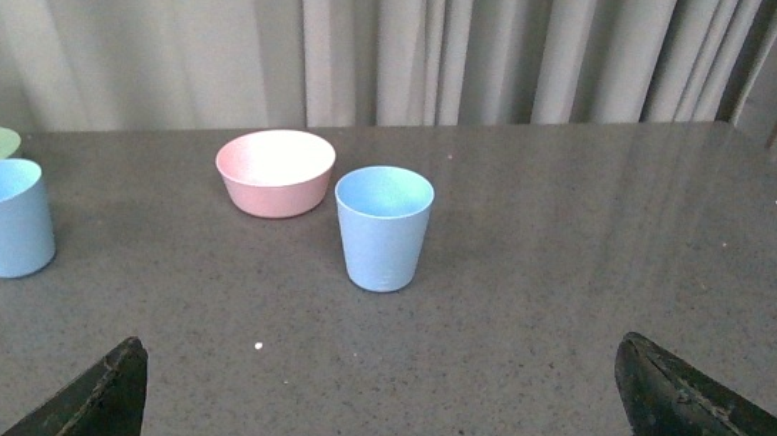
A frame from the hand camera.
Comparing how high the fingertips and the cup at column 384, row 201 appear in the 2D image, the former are lower.
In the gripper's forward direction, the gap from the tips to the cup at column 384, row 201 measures 35 cm.
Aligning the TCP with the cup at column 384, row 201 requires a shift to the right.
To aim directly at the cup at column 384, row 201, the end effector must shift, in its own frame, down.
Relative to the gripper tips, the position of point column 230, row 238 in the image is higher.
